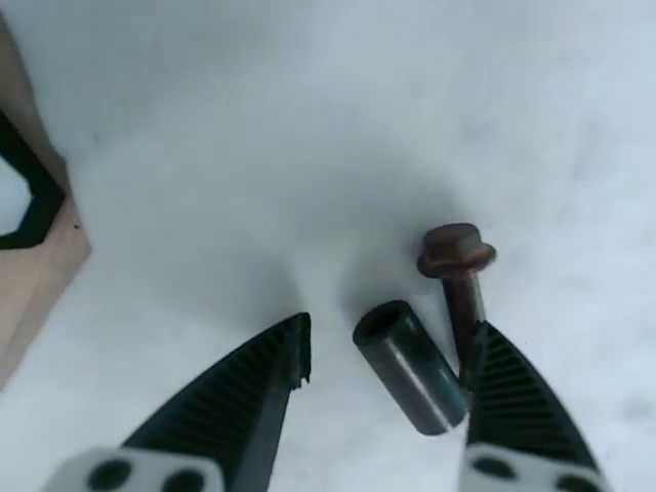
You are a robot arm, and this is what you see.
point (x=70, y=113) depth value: 10.4 cm
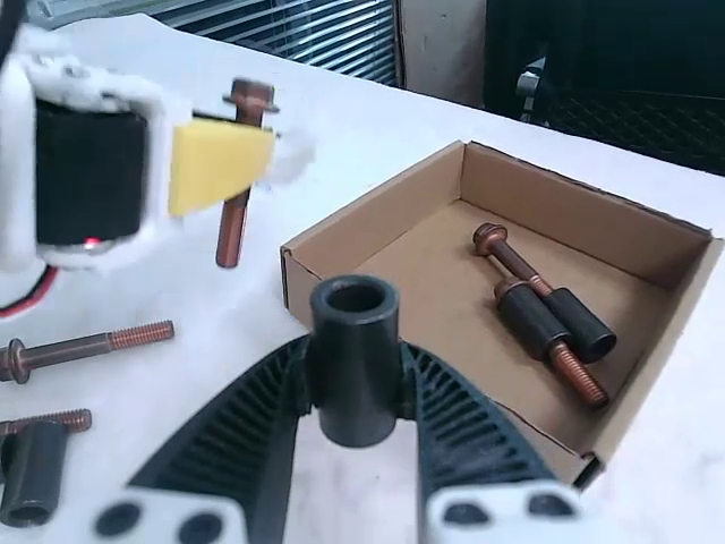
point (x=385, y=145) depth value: 40.7 cm
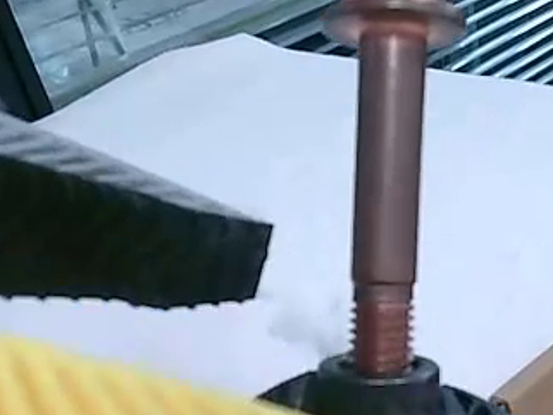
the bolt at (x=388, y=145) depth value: 11.5 cm
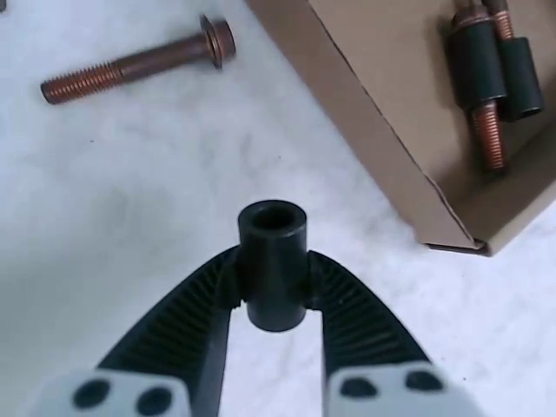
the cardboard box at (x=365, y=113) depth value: 16.0 cm
